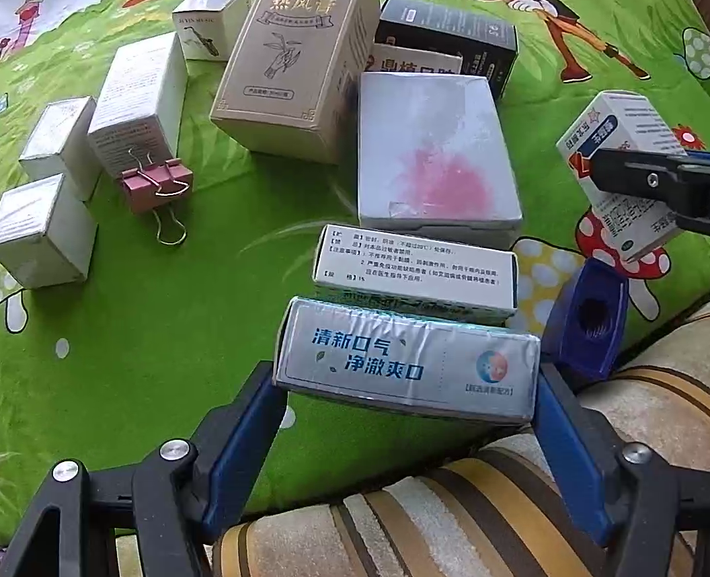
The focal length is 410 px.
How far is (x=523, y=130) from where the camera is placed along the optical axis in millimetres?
218

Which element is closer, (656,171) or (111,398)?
(656,171)

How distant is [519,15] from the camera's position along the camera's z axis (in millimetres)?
280

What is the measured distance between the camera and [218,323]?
17.0 cm

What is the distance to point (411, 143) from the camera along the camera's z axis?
166 millimetres

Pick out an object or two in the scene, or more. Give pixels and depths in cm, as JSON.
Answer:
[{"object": "pink stain", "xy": [436, 159], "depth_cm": 16.2}, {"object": "tall beige box", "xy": [298, 55], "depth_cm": 15.3}, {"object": "pink binder clip", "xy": [153, 186], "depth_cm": 17.0}, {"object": "striped cushion", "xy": [479, 532], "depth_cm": 10.2}, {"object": "silver-blue toothpaste box", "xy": [405, 364], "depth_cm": 10.5}, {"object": "white-green box", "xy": [415, 274], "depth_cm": 14.4}]

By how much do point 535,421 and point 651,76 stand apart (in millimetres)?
343

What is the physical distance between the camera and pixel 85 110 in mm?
172

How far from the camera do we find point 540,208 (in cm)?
19.6

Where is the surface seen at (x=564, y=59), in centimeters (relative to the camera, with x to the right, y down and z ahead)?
(15.7, -17.5, 25.2)

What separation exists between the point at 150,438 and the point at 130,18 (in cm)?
34.7

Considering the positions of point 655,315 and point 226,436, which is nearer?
point 226,436

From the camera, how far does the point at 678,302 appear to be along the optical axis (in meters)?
0.176

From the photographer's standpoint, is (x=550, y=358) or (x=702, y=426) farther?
(x=550, y=358)

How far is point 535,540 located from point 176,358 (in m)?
0.149

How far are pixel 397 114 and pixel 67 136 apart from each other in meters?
0.166

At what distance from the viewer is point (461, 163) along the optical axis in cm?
16.2

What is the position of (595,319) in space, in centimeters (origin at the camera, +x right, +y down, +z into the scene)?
(9.7, 1.4, 14.8)
